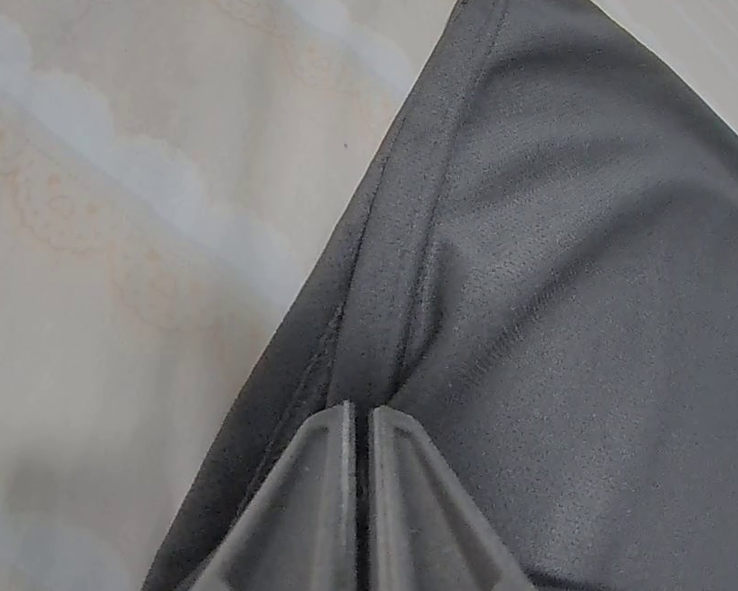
what depth is the point at (651, 79) at -> ~18.1 centimeters
what depth is the point at (431, 14) at -> ~14.8 centimeters
what depth is the point at (482, 487) at -> ~11.4 centimeters
what depth is the point at (540, 89) at -> ~15.4 centimeters
what depth is the point at (444, 45) at -> ~14.3 centimeters
what depth is the point at (47, 333) at -> ~8.7 centimeters
distance camera the point at (20, 49) -> ~8.9 centimeters
what's the real distance the point at (540, 89) to the point at (47, 333) -> ~16.7 centimeters
